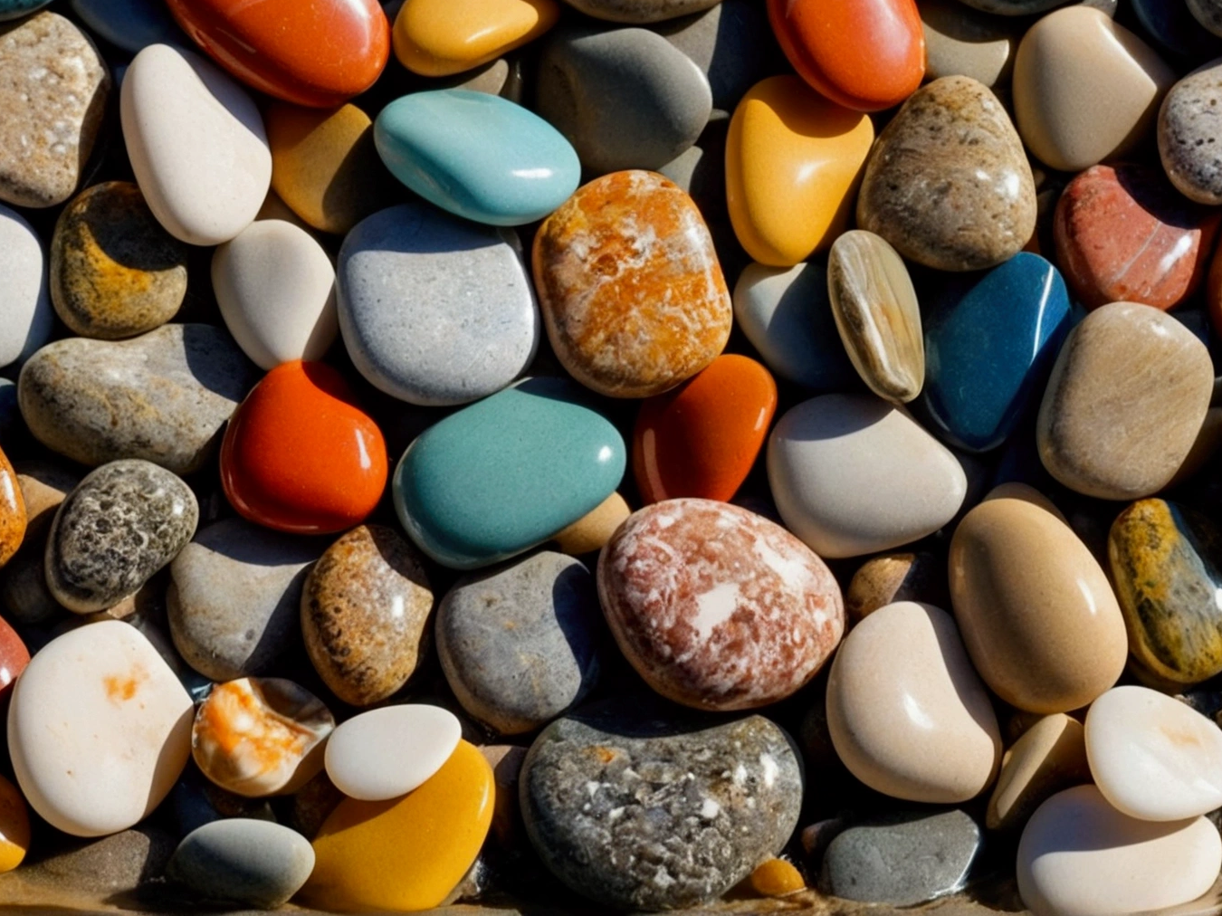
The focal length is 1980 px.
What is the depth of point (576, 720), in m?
0.303
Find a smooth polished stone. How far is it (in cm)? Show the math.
Location: (719, 605)
Opposite edges: (600, 552), (829, 654)
Apparent size = √((829 - 600)² + (654 - 552)²) = 251 px
Real size ≈ 3.8 cm
Distance from the camera = focal length · real size / apparent size = 1980 · 3.8 / 251 = 30.0 cm
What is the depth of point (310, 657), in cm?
30.8
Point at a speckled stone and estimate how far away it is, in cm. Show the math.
Location: (136, 396)
Opposite edges: (23, 407), (252, 383)
Apparent size = √((252 - 23)² + (407 - 383)²) = 230 px
Real size ≈ 3.6 cm
Distance from the camera = focal length · real size / apparent size = 1980 · 3.6 / 230 = 31.0 cm
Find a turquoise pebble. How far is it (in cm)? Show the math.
Location: (505, 474)
Opposite edges: (400, 525), (614, 425)
Apparent size = √((614 - 400)² + (525 - 425)²) = 236 px
Real size ≈ 3.6 cm
Distance from the camera = focal length · real size / apparent size = 1980 · 3.6 / 236 = 30.2 cm
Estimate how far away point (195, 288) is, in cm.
32.2
